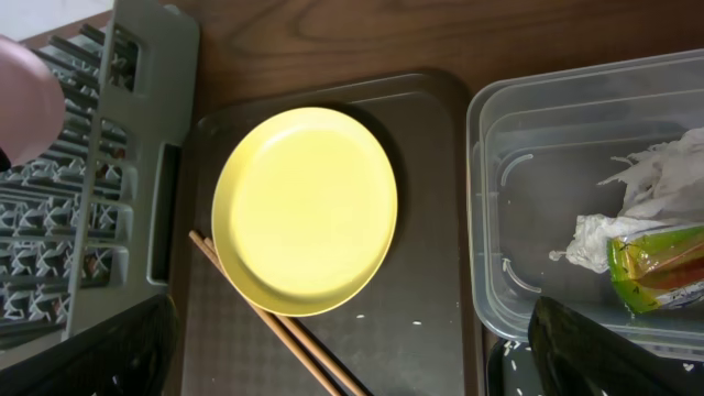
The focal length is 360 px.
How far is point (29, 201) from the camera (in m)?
0.476
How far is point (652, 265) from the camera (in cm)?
20.9
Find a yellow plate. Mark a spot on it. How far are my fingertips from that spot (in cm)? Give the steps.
Where the fingertips would meet: at (348, 327), depth ≈ 9.5 cm
Yellow plate: at (304, 202), depth ≈ 33.5 cm
Ahead = object depth − fingertip depth = 33.5 − 9.5 = 24.0 cm
Right of the fingertips ≈ -4.2 cm
Down from the fingertips ≈ -2.9 cm
Total distance = √(ahead² + right² + down²) = √(24.0² + (-4.2)² + (-2.9)²) = 24.5 cm
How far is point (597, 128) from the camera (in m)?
0.247
